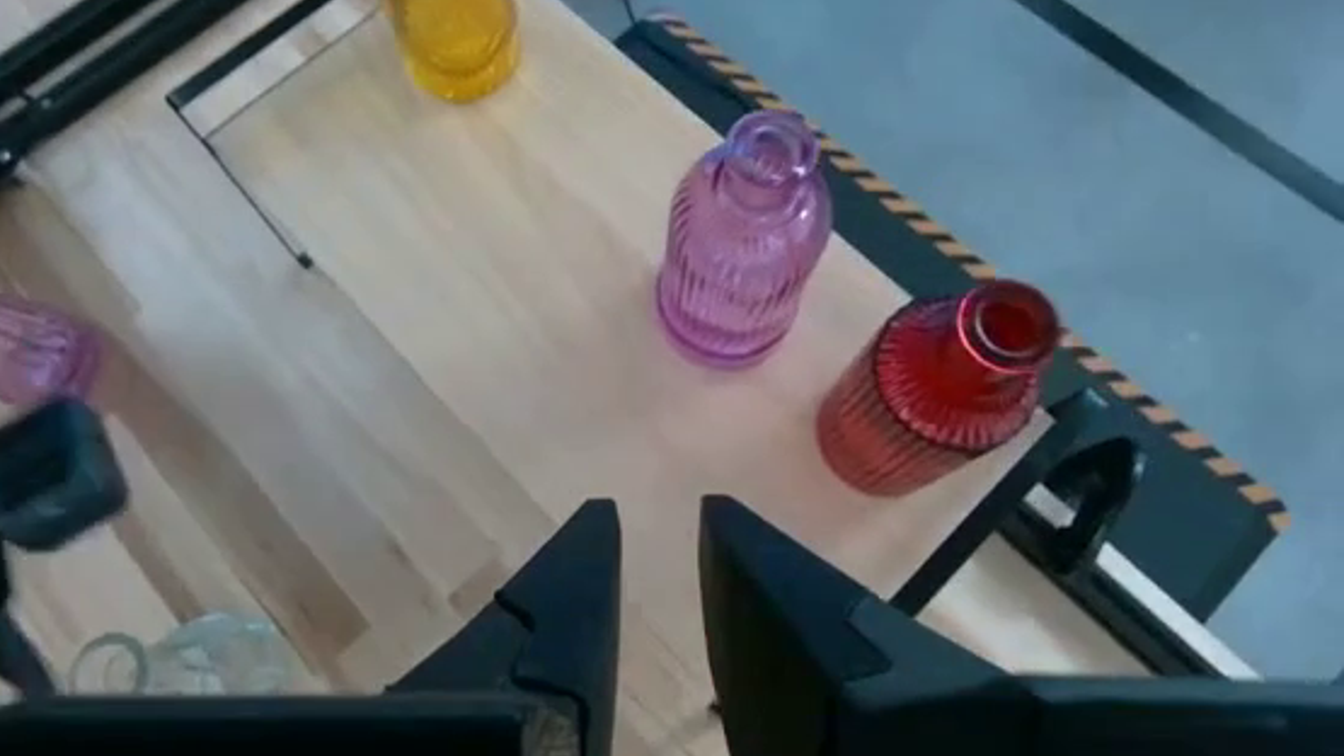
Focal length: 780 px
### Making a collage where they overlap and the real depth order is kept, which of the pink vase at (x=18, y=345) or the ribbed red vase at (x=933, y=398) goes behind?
the pink vase

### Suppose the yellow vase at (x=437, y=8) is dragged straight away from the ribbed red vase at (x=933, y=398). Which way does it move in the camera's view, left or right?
left

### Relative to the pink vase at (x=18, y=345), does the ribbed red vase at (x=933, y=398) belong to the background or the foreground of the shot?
the foreground

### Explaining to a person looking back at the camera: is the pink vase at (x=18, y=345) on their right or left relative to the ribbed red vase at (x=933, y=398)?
right

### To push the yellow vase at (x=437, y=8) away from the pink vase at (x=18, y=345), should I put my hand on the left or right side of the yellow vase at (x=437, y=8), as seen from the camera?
left

